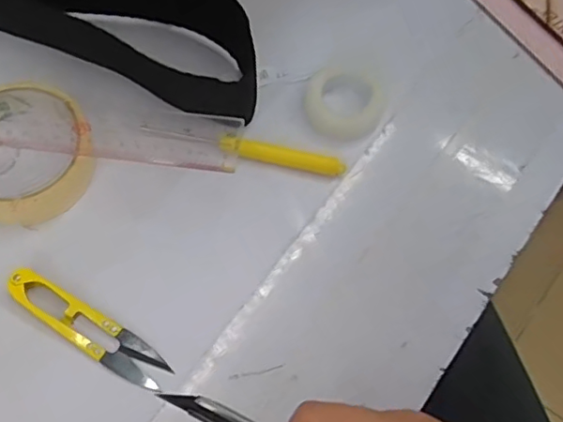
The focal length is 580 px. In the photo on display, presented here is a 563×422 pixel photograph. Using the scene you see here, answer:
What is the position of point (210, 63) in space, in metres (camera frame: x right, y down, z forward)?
(-0.050, -0.101, 0.399)

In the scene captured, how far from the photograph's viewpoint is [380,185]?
368 millimetres

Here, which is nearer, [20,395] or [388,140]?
[20,395]

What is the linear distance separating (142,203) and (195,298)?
6.6cm

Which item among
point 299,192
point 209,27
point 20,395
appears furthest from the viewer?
point 209,27

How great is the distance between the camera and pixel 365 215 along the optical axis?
36.0cm

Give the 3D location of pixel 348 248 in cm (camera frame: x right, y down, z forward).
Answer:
(3.7, 2.2, 34.9)

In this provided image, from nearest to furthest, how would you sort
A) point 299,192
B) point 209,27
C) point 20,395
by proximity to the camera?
point 20,395 → point 299,192 → point 209,27

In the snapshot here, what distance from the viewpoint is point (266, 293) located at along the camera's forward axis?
1.085 feet

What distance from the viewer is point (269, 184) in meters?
0.355

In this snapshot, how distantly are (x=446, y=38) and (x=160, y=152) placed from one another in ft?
0.730

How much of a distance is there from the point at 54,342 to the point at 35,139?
119mm

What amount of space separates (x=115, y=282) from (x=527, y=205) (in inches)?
9.84

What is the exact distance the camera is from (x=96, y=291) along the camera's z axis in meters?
0.314

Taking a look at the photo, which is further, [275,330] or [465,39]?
[465,39]

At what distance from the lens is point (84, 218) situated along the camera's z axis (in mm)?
331

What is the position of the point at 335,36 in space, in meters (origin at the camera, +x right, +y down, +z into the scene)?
(0.034, -0.120, 0.418)

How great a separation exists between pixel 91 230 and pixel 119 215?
0.019 metres

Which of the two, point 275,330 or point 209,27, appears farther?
point 209,27

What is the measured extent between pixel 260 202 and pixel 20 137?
147 mm

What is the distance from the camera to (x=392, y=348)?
0.328 metres

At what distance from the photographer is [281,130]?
0.389 m

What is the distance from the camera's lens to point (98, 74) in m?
0.386
